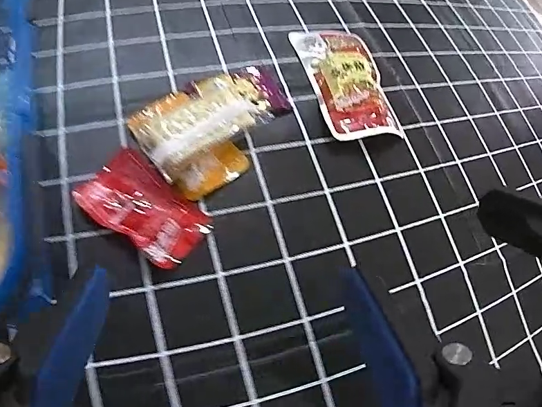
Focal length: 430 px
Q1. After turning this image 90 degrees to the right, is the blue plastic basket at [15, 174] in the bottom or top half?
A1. top

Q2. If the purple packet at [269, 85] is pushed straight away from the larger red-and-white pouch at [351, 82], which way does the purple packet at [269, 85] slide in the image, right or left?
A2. left

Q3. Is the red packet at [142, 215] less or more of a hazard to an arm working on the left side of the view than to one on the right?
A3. more

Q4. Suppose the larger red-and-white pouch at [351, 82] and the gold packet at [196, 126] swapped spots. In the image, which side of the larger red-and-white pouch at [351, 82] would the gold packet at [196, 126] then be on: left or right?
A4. right

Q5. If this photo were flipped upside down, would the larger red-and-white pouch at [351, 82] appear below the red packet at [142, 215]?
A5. yes

